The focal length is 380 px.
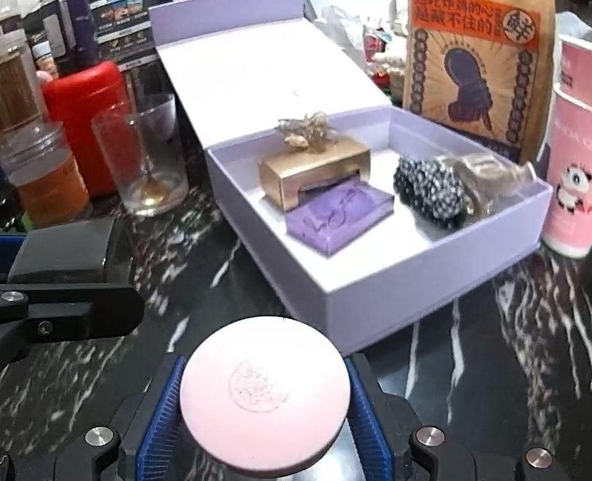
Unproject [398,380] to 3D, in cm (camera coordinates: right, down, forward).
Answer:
(6.1, 8.1, 20.8)

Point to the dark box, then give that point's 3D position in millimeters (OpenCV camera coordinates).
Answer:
(66, 259), at (-83, 6, 122)

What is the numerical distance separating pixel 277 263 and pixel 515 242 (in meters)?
0.184

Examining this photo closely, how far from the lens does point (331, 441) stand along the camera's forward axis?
0.092 metres

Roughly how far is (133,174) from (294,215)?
0.161m

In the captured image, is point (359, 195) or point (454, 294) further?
point (359, 195)

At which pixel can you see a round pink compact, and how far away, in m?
(265, 395), 0.099 m

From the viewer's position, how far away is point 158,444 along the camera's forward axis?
0.079 metres

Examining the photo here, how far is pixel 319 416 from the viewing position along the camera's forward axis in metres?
0.095

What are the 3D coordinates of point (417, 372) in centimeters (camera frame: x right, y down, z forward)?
(7.4, 7.7, 21.1)

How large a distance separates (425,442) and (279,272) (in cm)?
18.5

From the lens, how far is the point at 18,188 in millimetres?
315

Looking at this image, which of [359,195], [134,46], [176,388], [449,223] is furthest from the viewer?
[134,46]

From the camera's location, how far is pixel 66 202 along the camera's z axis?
35.1cm

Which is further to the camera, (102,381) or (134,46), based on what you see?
(134,46)

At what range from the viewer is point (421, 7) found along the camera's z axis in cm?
32.7

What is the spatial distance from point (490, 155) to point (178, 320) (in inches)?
11.73

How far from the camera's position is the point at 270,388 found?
0.101 meters

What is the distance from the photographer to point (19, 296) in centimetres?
8.5
